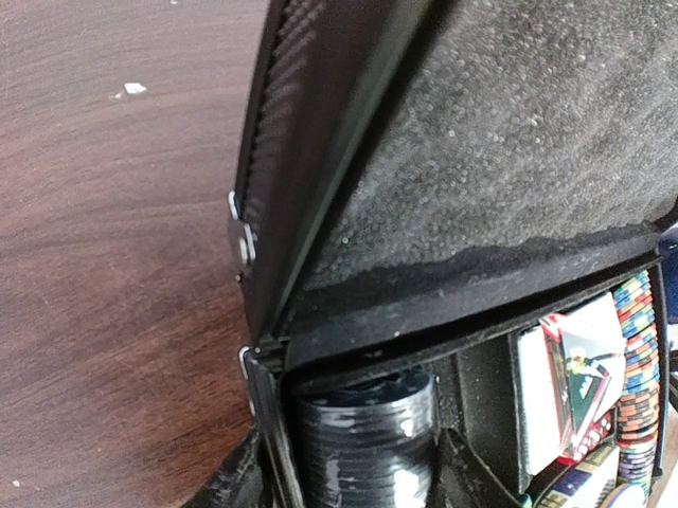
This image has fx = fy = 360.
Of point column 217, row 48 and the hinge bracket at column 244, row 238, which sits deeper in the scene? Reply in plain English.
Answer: Point column 217, row 48.
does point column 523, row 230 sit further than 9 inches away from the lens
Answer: no
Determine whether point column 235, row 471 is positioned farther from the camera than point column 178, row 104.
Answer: no
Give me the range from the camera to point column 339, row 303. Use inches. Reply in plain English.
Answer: Somewhere near 3.1 inches.
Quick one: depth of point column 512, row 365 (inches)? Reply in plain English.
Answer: 4.9 inches from the camera.
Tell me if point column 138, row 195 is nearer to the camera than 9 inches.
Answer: yes
